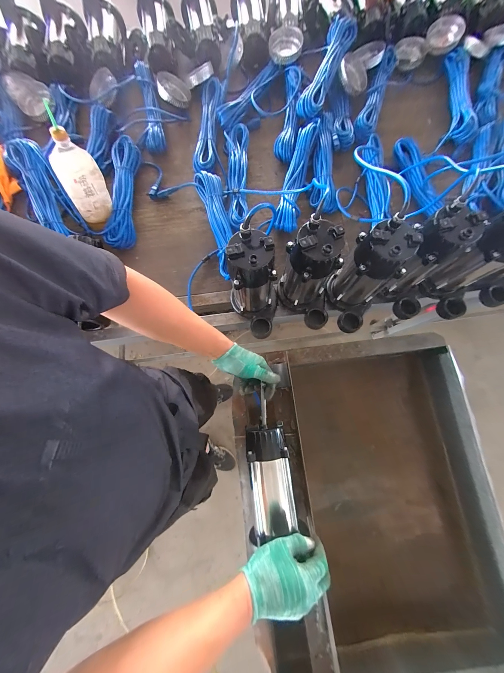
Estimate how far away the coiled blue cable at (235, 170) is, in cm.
67.1
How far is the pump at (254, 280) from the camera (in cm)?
50.7
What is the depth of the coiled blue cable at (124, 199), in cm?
68.1
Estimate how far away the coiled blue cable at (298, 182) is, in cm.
65.8
